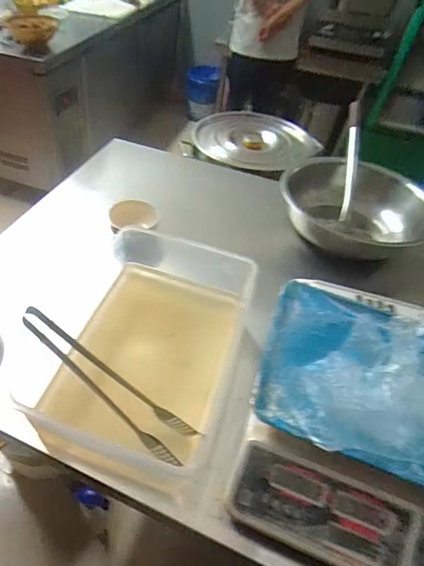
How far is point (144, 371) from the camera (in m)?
0.516
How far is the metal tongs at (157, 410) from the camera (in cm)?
50.6
